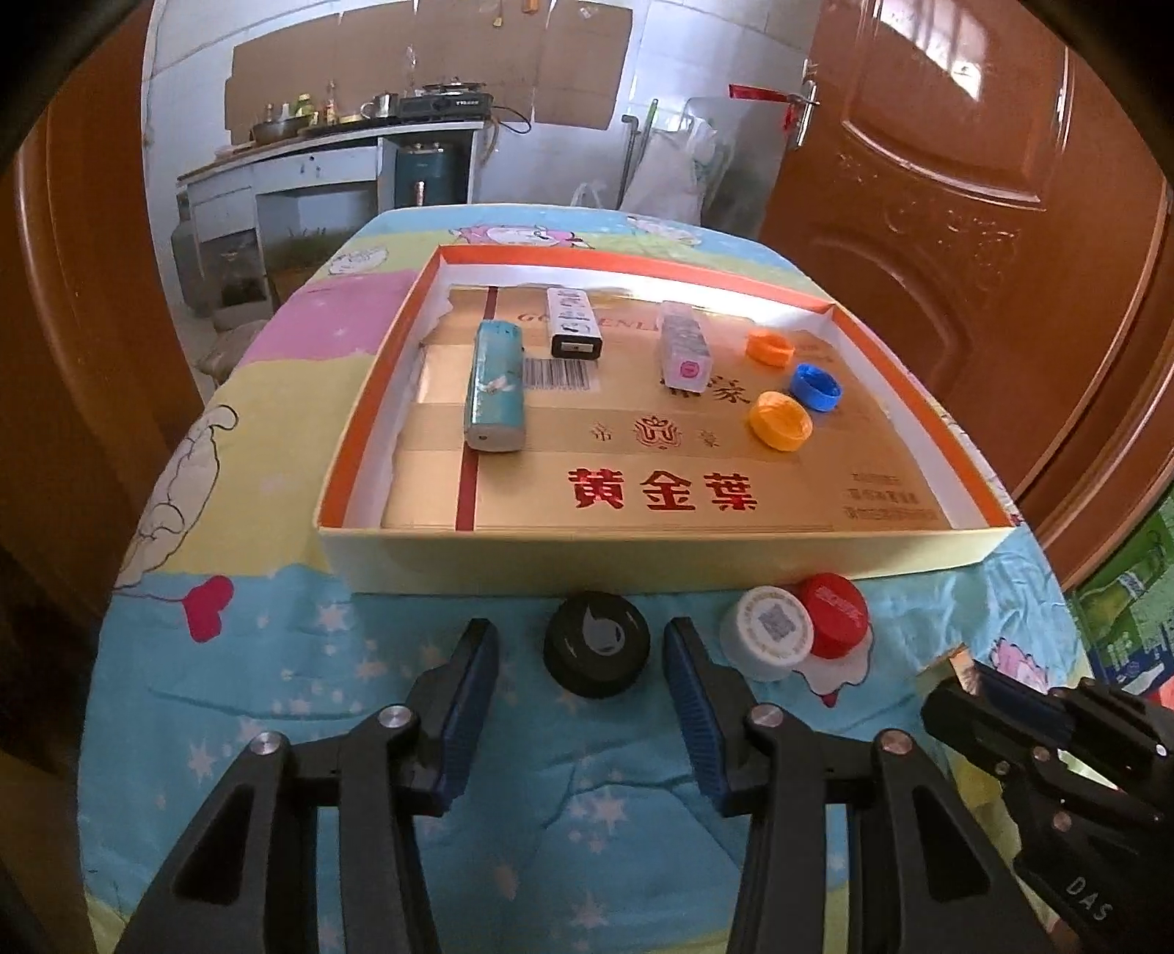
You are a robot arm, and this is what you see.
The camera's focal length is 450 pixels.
<question>Let's figure out how wide the black cap at column 596, row 637 is.</question>
<answer>Just about 29 mm.</answer>
<question>Please tell me the depth of the blue cap at column 813, row 385 as seen from the camera.</question>
<answer>233 mm or so.</answer>
<question>Which of the orange-rimmed cardboard tray or the black cap at column 596, row 637 is the shorter distance from the camera?</question>
<answer>The black cap is in front.</answer>
<question>how far away is the colourful cartoon cloth from the camera in this shot</question>
<answer>Approximately 95 mm.</answer>
